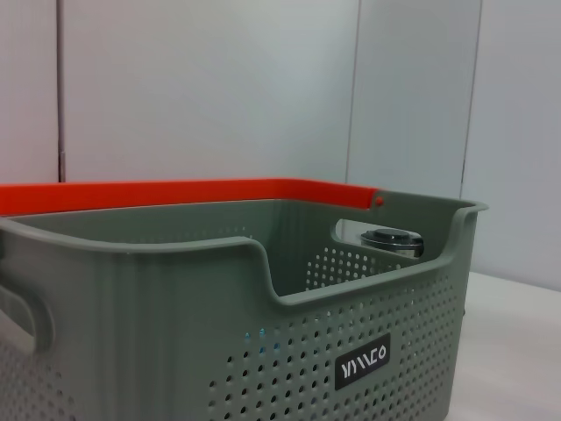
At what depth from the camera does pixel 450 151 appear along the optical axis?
978 mm

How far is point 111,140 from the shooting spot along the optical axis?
0.502 metres

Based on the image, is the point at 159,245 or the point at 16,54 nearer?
the point at 159,245

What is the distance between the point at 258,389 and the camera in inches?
11.36

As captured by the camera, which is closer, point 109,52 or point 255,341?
point 255,341

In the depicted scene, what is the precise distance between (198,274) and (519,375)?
0.475m

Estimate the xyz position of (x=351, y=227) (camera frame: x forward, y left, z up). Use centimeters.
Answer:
(78.2, -11.2, -1.9)

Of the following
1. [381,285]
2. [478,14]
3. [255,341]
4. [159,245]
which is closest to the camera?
[159,245]

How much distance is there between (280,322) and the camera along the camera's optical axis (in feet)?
0.949

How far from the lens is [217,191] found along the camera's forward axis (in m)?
0.560

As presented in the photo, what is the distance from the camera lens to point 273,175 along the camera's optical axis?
2.161ft

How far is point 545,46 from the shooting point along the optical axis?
0.910 m

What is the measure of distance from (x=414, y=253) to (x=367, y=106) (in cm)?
23.2

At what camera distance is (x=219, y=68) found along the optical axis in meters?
0.578

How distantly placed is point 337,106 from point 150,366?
0.548 meters

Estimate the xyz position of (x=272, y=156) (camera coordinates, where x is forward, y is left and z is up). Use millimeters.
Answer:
(653, 4, 71)

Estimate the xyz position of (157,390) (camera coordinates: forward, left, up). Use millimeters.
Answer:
(248, 54, -82)

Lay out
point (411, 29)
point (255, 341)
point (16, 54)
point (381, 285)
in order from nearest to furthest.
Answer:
point (255, 341) < point (381, 285) < point (16, 54) < point (411, 29)

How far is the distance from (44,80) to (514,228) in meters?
0.823

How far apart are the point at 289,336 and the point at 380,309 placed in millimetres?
82

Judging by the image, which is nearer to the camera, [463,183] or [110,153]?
[110,153]

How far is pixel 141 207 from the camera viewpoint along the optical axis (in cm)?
49.5

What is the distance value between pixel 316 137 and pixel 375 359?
40.4 centimetres
